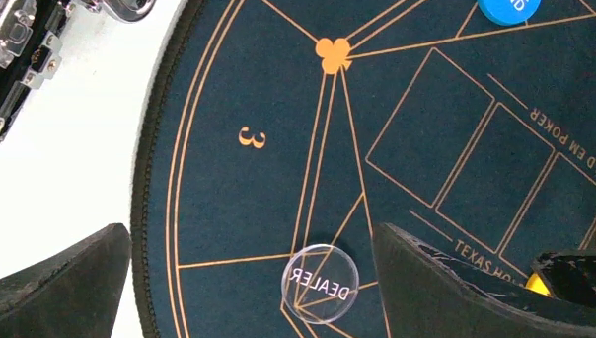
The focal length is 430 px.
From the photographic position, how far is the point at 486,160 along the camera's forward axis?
1.014ft

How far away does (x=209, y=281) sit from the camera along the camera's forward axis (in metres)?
0.249

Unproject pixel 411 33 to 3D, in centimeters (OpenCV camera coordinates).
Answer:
(7.3, -8.8, 28.7)

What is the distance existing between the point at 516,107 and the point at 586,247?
12.4 centimetres

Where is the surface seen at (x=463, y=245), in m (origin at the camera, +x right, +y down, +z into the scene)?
(0.113, 0.053, 0.305)

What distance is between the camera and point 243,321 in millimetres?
257

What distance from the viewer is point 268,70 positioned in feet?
0.842

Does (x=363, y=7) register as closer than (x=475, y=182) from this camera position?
Yes

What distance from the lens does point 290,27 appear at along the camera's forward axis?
0.260 meters

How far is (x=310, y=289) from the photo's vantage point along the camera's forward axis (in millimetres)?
267

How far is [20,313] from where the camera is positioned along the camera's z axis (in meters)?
0.075

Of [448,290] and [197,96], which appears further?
[197,96]

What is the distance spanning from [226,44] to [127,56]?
57 millimetres

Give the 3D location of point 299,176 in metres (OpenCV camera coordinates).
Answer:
(0.000, 0.005, 0.265)

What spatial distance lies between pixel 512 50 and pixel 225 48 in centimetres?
20.2

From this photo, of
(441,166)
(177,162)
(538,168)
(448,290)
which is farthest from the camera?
(538,168)

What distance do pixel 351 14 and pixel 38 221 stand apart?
22.3 centimetres

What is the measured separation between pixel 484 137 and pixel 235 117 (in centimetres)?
17.5

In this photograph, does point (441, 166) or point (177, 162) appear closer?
point (177, 162)

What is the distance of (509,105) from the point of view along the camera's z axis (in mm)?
313

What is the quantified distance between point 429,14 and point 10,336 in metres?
0.290

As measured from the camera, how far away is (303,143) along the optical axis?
265mm

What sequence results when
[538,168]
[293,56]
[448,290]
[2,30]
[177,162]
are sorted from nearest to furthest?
[448,290]
[2,30]
[177,162]
[293,56]
[538,168]
